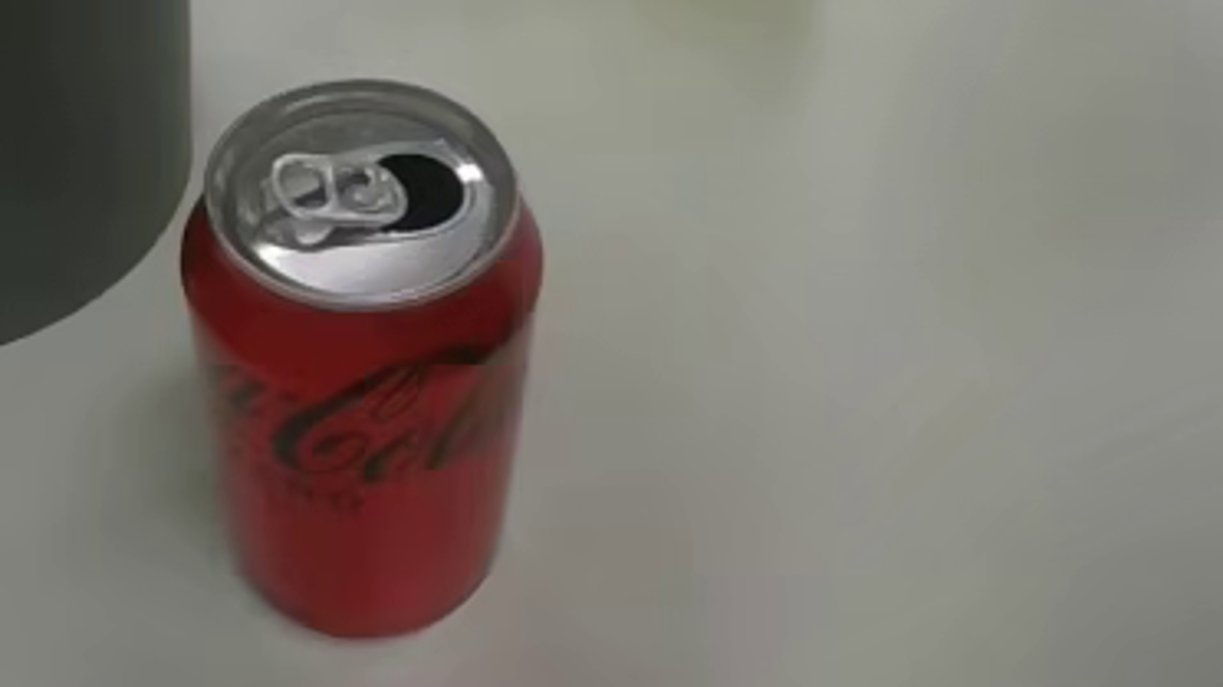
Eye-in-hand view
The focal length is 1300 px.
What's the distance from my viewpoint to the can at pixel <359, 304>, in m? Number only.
0.209
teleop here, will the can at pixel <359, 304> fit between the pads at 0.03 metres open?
No.
